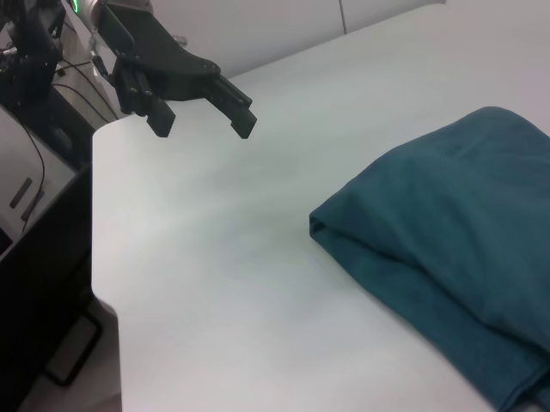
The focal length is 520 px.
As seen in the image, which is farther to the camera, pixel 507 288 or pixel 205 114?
pixel 205 114

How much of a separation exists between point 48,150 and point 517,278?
5.264 ft

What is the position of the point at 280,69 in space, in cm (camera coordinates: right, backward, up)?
(0.0, -79.3, 21.0)

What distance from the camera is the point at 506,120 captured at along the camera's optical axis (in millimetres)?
532

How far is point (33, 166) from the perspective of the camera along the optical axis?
5.513 ft

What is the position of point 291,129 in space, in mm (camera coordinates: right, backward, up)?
(14, -646, 98)

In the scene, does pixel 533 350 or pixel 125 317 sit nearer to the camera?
pixel 533 350

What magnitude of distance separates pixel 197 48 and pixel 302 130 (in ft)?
0.83

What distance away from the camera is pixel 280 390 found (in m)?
0.36

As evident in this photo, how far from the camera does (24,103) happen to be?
5.124 feet

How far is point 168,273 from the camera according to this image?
0.49 m

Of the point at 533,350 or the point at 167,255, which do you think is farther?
the point at 167,255

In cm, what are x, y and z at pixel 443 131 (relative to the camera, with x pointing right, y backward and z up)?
(16.7, -53.8, 7.8)

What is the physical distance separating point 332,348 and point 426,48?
0.49 metres

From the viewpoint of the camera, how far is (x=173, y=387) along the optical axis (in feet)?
1.28

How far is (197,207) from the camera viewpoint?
569 millimetres

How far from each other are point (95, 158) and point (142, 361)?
1.279ft

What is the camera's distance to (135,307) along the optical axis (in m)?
0.47

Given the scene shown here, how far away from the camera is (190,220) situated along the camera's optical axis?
553 mm

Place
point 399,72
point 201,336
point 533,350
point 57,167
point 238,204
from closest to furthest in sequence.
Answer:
point 533,350 → point 201,336 → point 238,204 → point 399,72 → point 57,167

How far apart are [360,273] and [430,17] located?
20.52 inches

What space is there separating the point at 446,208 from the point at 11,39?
1.26 meters

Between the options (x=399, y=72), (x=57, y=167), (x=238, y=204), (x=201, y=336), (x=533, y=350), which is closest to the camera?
(x=533, y=350)
